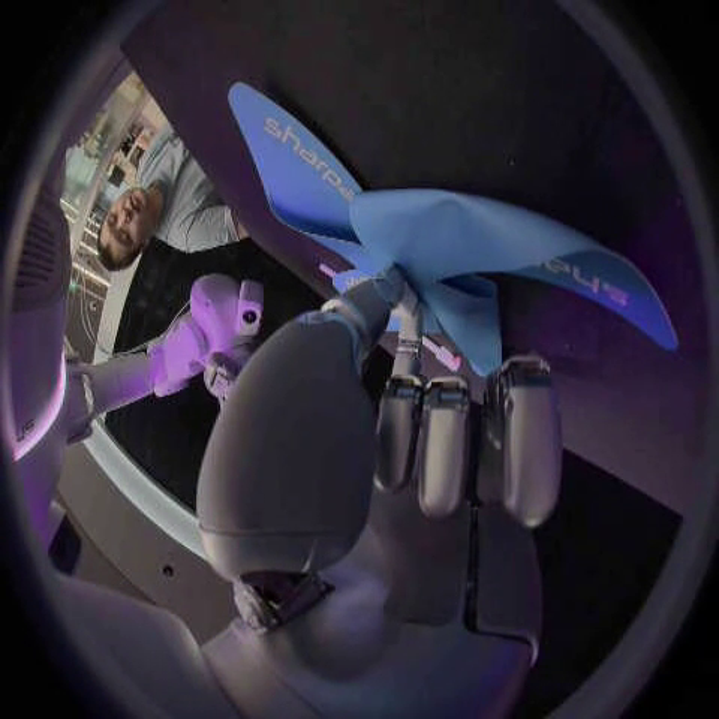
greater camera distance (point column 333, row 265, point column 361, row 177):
Point column 333, row 265
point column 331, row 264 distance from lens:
27.2 centimetres
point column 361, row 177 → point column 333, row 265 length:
18.3 centimetres
